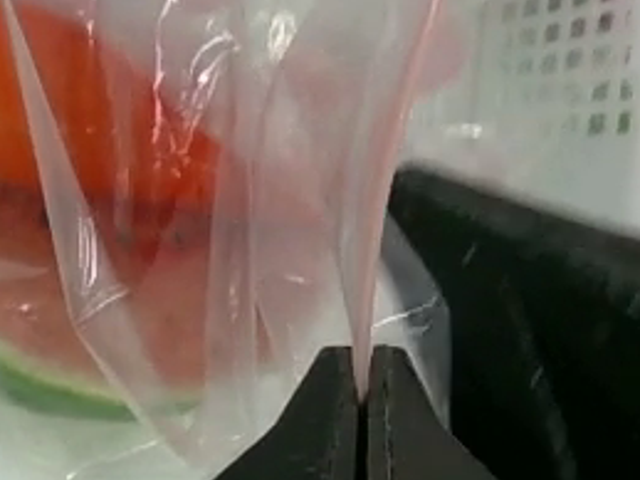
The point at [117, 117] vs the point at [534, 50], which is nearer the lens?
The point at [117, 117].
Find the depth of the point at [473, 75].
Approximately 0.346 metres.
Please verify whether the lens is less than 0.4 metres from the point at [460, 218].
Yes.
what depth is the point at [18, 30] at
Approximately 0.244 metres.
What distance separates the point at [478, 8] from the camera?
Approximately 0.346 metres.
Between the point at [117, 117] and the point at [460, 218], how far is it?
Approximately 0.117 metres.
